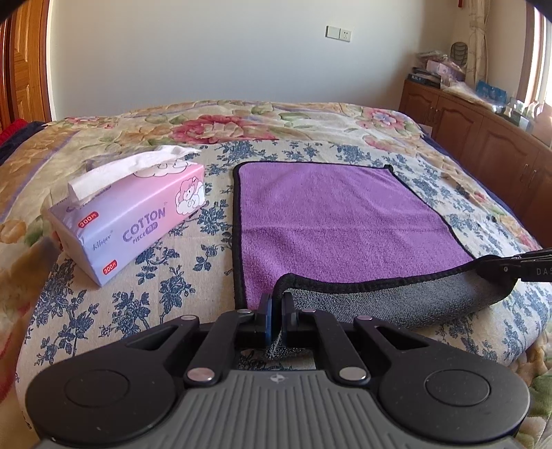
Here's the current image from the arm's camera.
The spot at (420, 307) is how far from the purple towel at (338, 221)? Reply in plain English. Measured in 3D, the distance from the purple towel at (338, 221) to the spot at (420, 307) is 14.2 cm.
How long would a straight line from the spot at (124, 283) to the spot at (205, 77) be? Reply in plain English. In the real scene, the spot at (124, 283) and the spot at (205, 77) are separated by 153.9 cm, point to point.
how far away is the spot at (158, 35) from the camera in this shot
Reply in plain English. The spot at (158, 35) appears at a camera distance of 103.1 cm.
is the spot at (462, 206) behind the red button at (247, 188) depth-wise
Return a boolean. I'd need a view that shows the red button, and this one doesn't.
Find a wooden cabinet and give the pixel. (483, 128)
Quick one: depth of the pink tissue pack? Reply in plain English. The picture puts the pink tissue pack at a depth of 19.2 cm.
